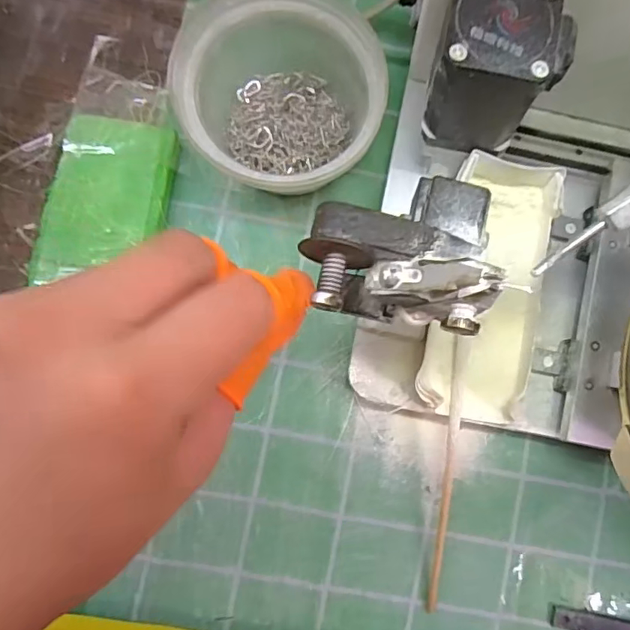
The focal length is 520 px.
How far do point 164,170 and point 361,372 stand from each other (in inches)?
6.00

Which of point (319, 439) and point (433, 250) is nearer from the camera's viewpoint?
point (433, 250)

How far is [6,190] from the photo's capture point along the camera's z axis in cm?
31.5

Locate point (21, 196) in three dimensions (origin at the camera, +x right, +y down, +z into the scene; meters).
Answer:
(-0.158, -0.062, 0.316)

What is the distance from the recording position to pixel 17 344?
13.0 centimetres

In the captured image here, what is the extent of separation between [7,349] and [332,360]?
18.0cm

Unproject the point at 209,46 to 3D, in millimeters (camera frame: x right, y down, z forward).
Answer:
(-48, -126, 272)

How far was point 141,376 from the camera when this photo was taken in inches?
5.09

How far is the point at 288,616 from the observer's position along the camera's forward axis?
0.875ft

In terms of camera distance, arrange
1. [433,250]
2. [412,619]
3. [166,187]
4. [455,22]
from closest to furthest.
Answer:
[433,250], [455,22], [412,619], [166,187]

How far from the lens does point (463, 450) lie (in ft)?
0.91

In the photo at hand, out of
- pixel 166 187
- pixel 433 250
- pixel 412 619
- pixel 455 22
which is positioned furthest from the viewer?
pixel 166 187

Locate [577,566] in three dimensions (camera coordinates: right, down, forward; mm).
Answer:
(146, 141, 264)

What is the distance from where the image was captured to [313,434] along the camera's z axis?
28.1 cm

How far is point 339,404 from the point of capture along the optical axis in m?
0.28

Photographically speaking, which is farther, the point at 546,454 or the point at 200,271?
the point at 546,454

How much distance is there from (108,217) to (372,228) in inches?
7.28

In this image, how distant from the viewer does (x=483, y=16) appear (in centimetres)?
20.0

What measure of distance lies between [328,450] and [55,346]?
0.17 m

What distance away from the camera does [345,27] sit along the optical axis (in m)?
0.27

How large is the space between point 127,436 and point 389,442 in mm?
178

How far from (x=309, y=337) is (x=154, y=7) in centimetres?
20.7

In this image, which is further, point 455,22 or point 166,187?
point 166,187
